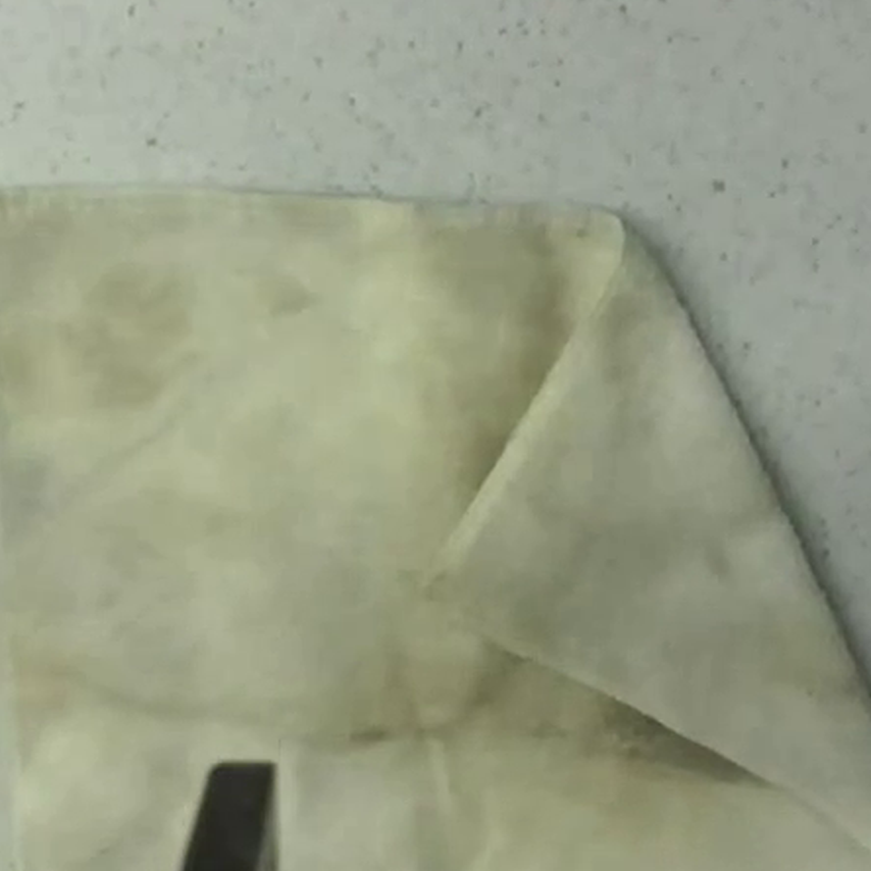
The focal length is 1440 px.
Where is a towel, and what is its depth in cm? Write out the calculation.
Location: (403, 565)
Endpoints: (13, 691), (836, 626)
Size in pixels = sqrt((836 - 13)^2 + (691 - 626)^2) = 826 px
Physical size ≈ 23.8 cm
Distance = focal length * physical size / size in pixels = 1440 * 23.8 / 826 = 41.5 cm
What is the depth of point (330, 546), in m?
0.402
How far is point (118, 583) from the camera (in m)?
0.413
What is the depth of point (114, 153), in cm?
36.6
